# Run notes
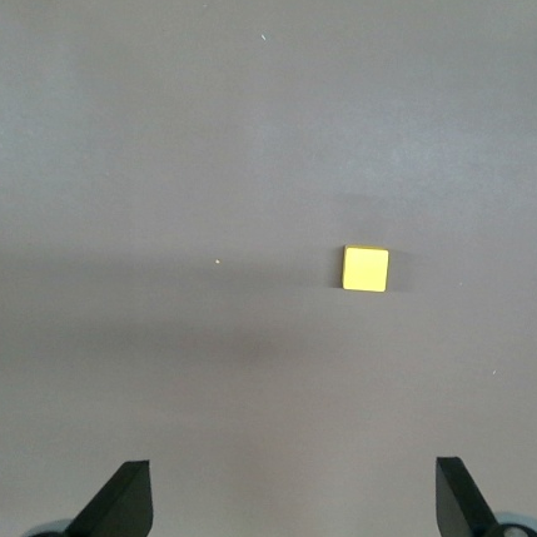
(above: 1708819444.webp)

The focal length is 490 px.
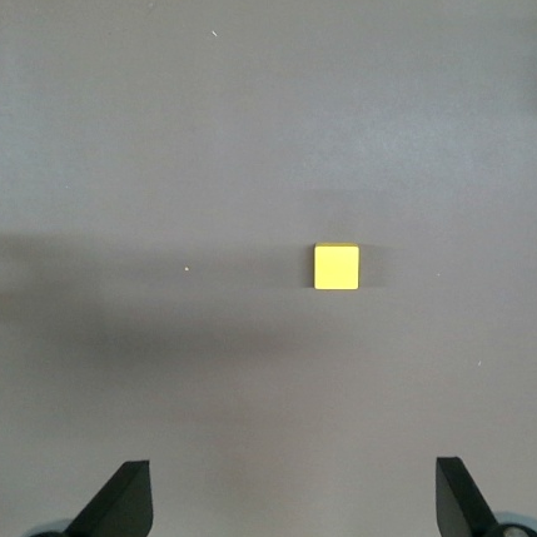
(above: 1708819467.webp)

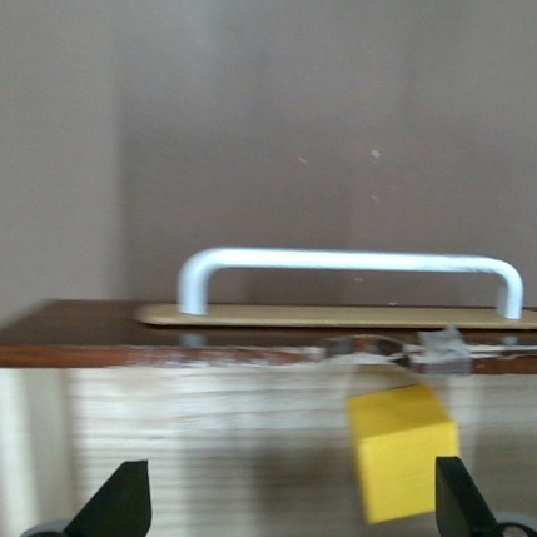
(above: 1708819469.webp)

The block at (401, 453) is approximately 5.1 cm in width.
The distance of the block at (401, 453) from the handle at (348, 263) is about 9.4 cm.
